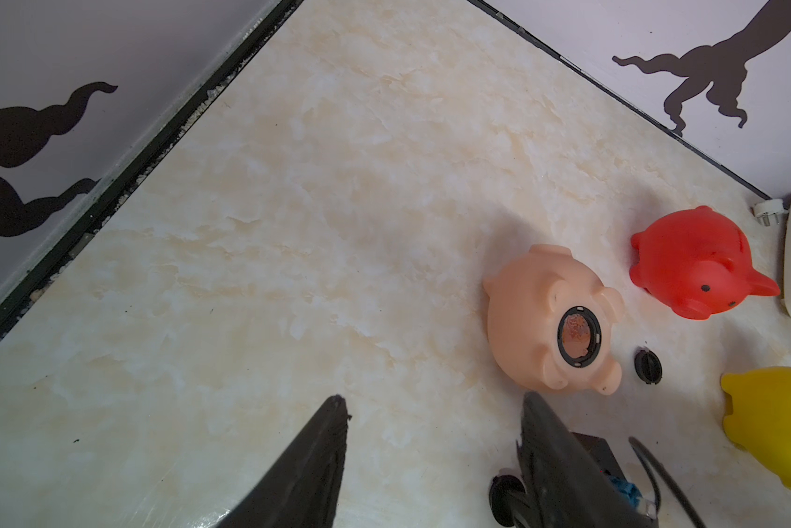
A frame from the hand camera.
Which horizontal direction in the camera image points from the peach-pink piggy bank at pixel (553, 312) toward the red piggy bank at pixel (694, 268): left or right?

right

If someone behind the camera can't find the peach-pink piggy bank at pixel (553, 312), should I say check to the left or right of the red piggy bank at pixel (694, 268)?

left

